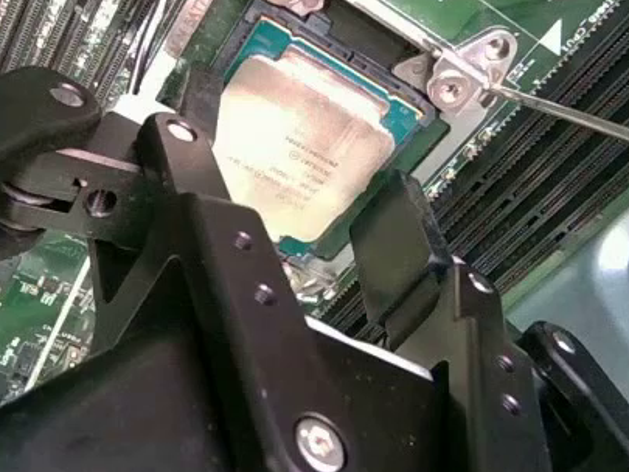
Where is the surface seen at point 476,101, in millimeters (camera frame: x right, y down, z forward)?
(38, -32, 149)

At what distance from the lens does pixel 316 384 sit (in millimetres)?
71

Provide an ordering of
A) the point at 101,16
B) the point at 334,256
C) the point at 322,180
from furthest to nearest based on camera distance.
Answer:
the point at 334,256
the point at 322,180
the point at 101,16

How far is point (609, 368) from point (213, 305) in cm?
12.5

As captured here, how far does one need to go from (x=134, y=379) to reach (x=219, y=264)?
0.062 ft

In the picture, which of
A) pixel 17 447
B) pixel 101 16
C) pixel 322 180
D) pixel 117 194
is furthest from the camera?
pixel 322 180

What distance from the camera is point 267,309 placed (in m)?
0.08

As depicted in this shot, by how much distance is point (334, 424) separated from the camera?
0.07m

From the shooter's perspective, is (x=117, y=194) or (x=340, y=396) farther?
(x=117, y=194)

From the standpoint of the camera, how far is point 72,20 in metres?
0.13

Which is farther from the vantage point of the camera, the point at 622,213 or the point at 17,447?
the point at 622,213

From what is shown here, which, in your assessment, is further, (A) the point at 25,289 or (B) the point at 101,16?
(A) the point at 25,289

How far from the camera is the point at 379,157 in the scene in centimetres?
15.1

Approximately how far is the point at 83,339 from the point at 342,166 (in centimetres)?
10.6

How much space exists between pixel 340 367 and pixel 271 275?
0.02 m

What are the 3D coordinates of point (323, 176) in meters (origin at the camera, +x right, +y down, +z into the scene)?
(0.002, -0.015, 0.153)

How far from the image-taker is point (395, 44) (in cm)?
14.0

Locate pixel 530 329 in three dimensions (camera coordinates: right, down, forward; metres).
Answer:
(0.041, 0.018, 0.123)

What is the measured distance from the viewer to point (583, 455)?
10.3cm

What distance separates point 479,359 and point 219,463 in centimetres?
4.6

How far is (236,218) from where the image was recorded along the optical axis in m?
0.09

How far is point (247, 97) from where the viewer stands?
0.14 meters

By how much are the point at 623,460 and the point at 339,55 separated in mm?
92
